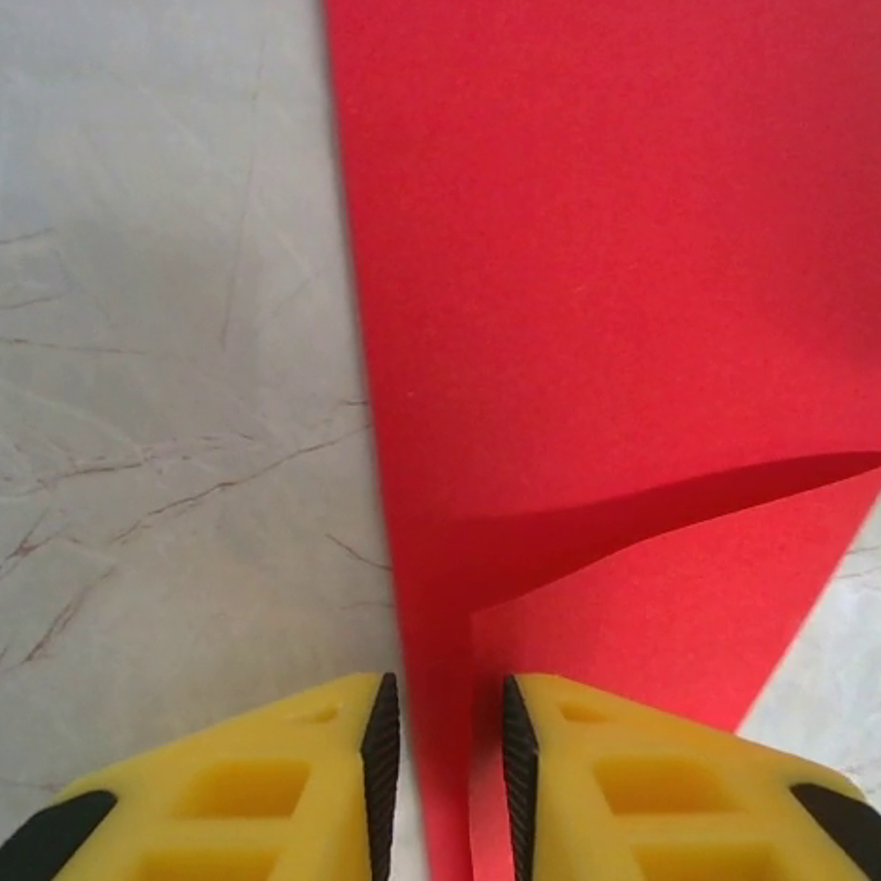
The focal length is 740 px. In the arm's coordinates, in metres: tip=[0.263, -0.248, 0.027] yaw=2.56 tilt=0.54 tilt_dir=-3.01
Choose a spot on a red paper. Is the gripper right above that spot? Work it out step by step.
Red paper: at (618, 186)
Spot straight below the gripper: (422, 682)
Offset right in the image ~ 0.030 m
Offset up in the image ~ 0.067 m
Image right, in the arm's axes = (cos(yaw), sin(yaw)) = (cos(2.56), sin(2.56)) = (-0.836, 0.549)
Image up, in the arm's axes = (-sin(yaw), cos(yaw)) = (-0.549, -0.836)
Move = offset right * image right + offset up * image up = 0.030 * (-0.836, 0.549) + 0.067 * (-0.549, -0.836) = (-0.062, -0.040) m
Target = tip + move = (0.263, -0.248) + (-0.062, -0.040) = (0.201, -0.288) m
Length of the move = sqrt((-0.062)**2 + (-0.040)**2) = 0.074 m
Lined up (within 0.02 m)? 0.074 >= 0.02, so no
